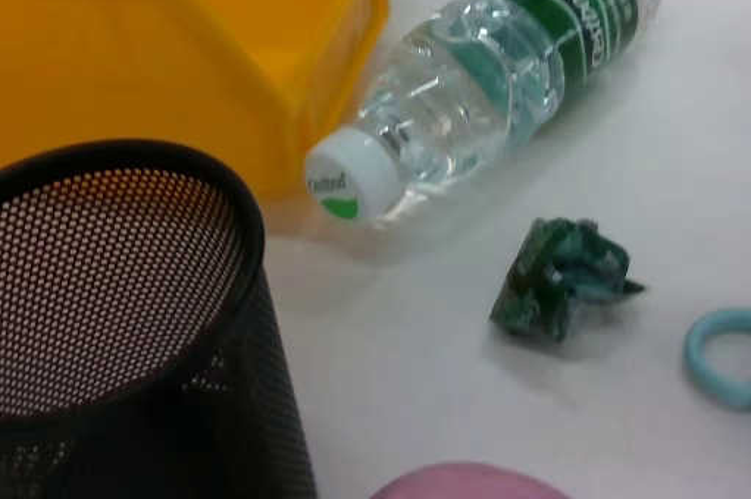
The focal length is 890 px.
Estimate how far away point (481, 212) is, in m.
0.330
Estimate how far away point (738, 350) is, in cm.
26.6
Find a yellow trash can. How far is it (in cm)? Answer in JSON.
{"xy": [100, 15], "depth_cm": 29.9}
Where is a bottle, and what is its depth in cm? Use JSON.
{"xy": [496, 88], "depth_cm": 31.9}
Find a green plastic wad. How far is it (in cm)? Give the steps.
Location: (559, 275)
Endpoints: (489, 318), (613, 241)
Size in pixels = √((613 − 489)² + (318 − 241)²) = 146 px
Actual size ≈ 4.4 cm
Distance = focal length × actual size / size in pixels = 890 × 4.4 / 146 = 26.8 cm
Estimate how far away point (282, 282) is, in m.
0.316
